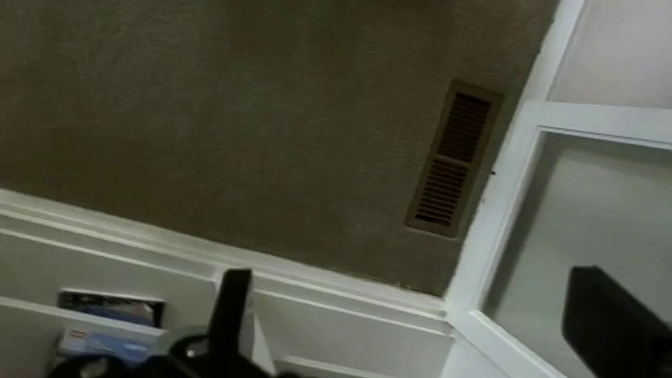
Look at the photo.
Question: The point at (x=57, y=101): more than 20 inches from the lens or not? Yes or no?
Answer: Yes.

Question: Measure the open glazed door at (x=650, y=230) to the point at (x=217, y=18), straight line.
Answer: Roughly 83.3 centimeters in a straight line.

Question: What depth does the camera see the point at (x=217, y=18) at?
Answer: Maybe 109.9 centimeters.

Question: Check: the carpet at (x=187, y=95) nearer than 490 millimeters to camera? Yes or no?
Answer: No.

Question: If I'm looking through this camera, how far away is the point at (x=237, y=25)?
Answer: It's about 111.2 centimeters away.

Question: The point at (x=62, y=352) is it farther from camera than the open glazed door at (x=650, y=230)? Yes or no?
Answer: No.

